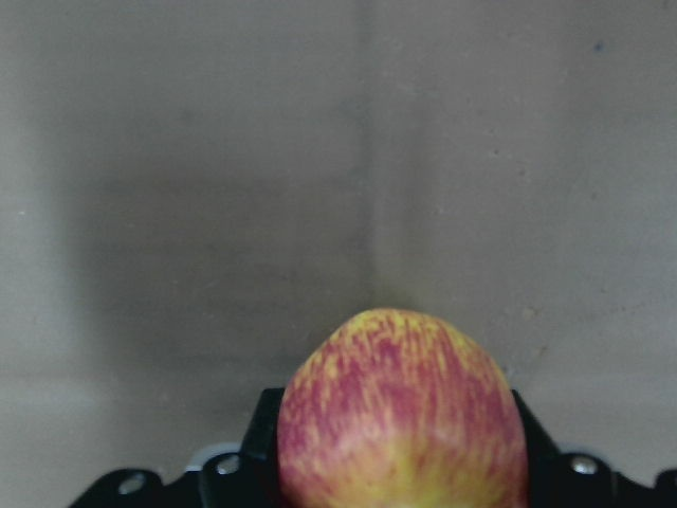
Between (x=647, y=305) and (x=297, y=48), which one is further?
(x=647, y=305)

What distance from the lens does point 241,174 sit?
0.142m

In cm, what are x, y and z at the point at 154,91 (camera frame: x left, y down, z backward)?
(5.3, -4.5, -13.6)

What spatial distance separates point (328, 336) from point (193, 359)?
0.046m

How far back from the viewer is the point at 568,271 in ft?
0.489

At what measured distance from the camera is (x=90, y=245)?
151 mm

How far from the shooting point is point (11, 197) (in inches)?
5.80

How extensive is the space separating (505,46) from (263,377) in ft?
0.403

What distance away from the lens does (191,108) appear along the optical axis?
0.137m

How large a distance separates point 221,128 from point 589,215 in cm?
10.8

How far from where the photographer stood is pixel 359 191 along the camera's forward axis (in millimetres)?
143

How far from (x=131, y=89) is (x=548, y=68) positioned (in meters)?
0.113

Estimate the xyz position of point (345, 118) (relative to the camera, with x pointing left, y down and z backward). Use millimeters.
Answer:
(1, -37, -136)

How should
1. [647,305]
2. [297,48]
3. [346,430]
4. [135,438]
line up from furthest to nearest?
[135,438] → [647,305] → [297,48] → [346,430]

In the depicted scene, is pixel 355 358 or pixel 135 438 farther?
pixel 135 438

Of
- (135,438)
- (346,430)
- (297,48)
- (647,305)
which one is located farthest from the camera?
(135,438)

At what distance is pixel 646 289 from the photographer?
0.493 ft

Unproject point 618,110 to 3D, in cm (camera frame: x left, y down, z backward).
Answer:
(-7.3, -3.9, -13.3)

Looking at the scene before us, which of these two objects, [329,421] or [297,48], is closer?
[329,421]

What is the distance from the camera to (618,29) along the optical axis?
127 mm

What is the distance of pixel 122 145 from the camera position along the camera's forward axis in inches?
5.55

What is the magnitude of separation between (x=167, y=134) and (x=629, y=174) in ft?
0.429

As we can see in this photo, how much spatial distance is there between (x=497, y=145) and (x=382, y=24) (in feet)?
0.147
